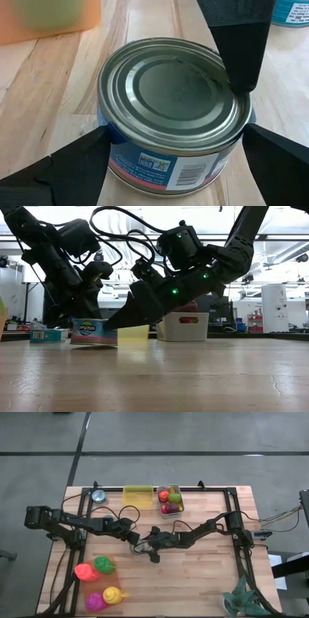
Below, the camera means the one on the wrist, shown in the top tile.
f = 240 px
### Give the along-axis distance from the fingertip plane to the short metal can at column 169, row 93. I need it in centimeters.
Close to 1.3 centimeters.

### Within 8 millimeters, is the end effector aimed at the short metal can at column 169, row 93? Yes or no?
no

